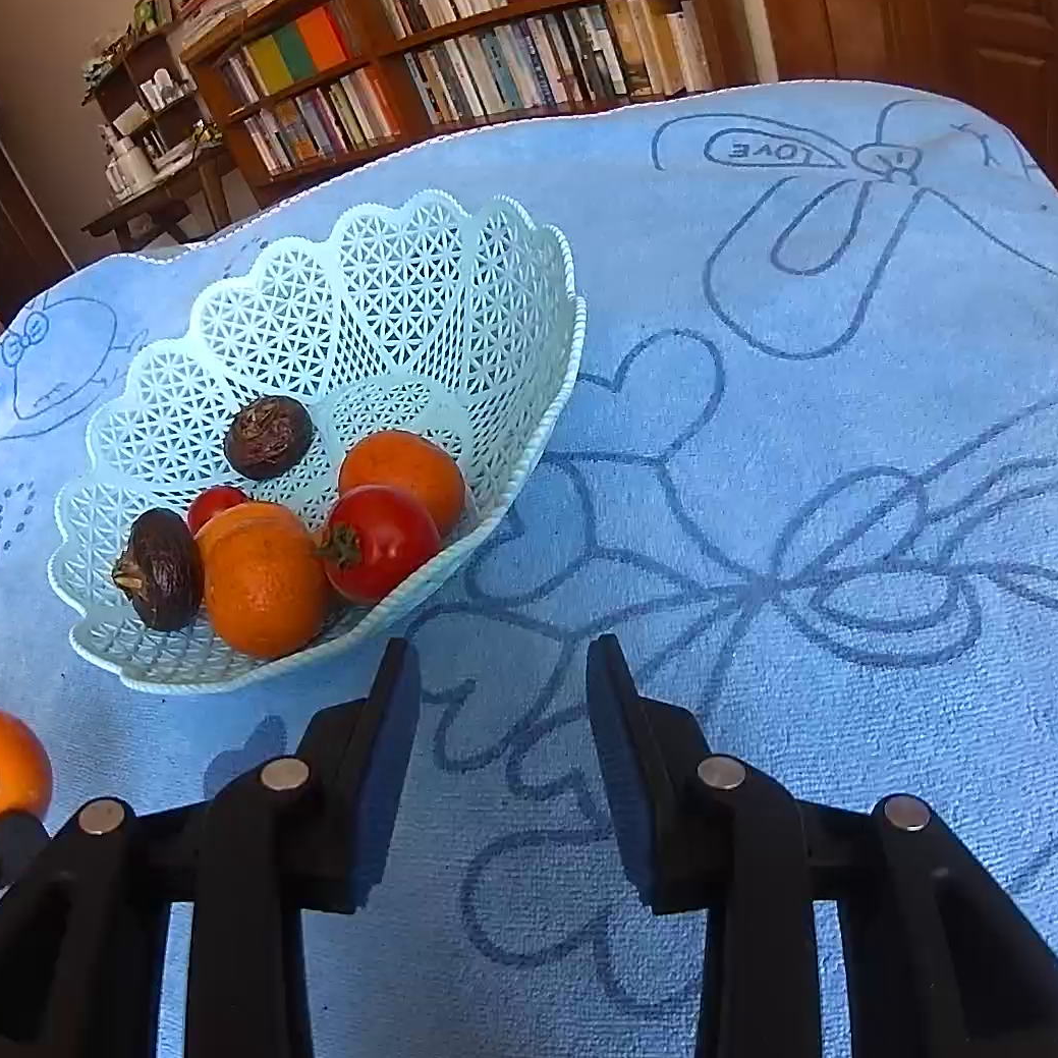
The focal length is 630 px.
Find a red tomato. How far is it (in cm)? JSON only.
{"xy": [381, 533], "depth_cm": 13.5}
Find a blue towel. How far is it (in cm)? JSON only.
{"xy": [895, 478], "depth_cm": 16.0}
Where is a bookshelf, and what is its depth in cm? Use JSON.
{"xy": [392, 59], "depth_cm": 126.0}
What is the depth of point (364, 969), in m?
0.119
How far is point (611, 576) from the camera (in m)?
0.173
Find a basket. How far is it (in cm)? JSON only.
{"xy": [437, 321], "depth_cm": 25.8}
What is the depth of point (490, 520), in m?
0.144
